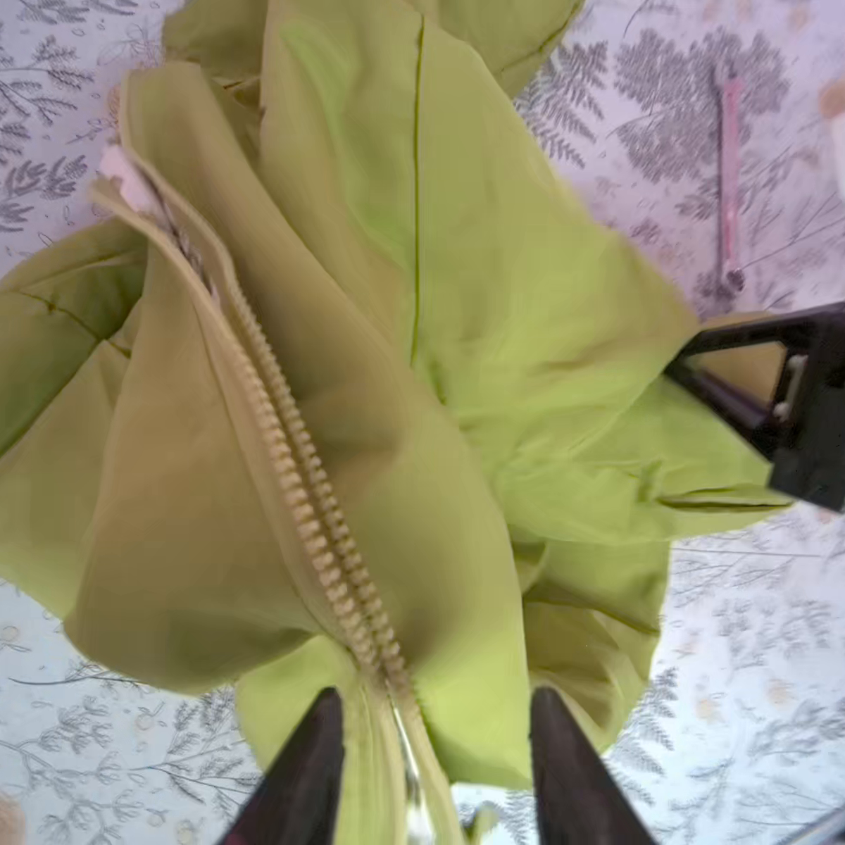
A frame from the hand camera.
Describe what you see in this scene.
A crumpled yellow-green piece of fabric, possibly a garment, with a chunky tan zipper lies on a pale surface printed with leaves and branches. A thin pink object lies near the upper right. Dark gripper fingers show at the bottom edge, and another black gripper-like part touches the fabric on the right.
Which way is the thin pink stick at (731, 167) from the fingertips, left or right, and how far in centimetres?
22.3 to the right
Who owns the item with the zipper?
I can't tell from the photo who owns it.
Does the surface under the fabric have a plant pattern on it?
Yes, it does.
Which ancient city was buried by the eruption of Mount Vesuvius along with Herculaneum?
Pompeii
